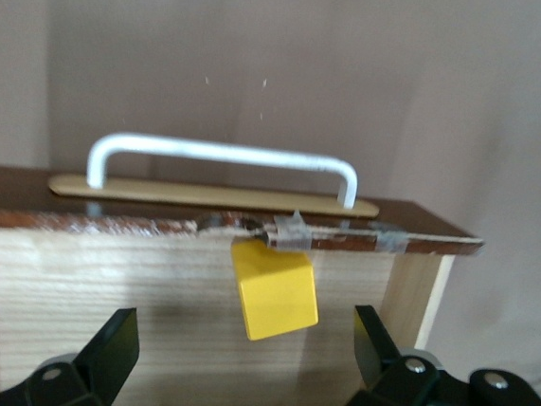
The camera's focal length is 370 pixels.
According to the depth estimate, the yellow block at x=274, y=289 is 9 inches from the camera.
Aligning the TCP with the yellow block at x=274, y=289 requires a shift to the right.
